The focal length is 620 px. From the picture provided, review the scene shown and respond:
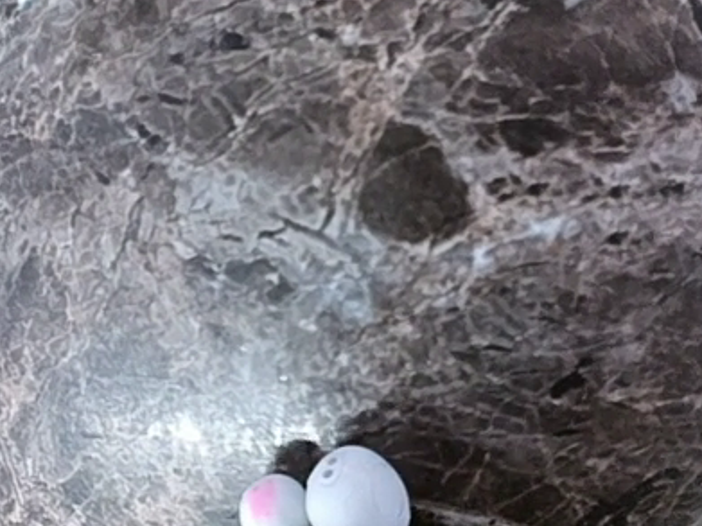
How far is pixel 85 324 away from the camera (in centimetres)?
10.5

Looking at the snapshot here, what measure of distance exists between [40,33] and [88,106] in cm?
1.8

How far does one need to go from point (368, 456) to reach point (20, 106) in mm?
86

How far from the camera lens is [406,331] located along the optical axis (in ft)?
0.296

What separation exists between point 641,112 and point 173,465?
9.8 centimetres

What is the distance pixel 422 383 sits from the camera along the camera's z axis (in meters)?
0.091

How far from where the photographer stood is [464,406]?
90mm

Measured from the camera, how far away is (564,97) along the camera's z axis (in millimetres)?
78

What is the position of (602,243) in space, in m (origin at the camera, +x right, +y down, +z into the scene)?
(0.035, -0.003, 0.081)

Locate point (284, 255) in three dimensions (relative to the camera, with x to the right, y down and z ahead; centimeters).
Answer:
(-1.0, -0.1, 9.2)

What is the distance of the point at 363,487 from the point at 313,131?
5.2cm

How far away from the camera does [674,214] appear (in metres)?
0.077

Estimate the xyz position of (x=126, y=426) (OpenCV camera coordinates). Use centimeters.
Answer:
(-4.2, 3.0, 10.7)

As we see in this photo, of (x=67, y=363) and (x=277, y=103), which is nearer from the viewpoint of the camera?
(x=277, y=103)

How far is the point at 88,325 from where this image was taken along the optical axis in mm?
104

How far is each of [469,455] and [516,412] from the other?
0.010m

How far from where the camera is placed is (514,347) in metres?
0.087

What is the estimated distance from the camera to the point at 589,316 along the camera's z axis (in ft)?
0.273

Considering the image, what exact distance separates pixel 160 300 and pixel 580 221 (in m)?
0.067

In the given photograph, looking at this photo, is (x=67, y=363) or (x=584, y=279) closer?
(x=584, y=279)
